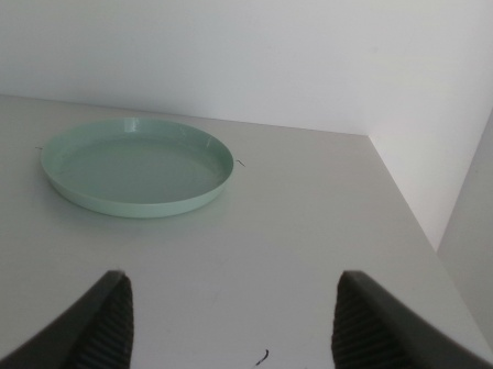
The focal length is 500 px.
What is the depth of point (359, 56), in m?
0.602
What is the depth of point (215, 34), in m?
0.596
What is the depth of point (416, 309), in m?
0.356
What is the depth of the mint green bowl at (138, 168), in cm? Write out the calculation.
Physical size ≈ 17.9 cm
Opposite edges: (42, 168), (233, 168)
Apparent size = 233 − 42 = 191 px
Distance from the camera = focal length × physical size ÷ apparent size = 500 × 17.9 ÷ 191 = 46.9 cm
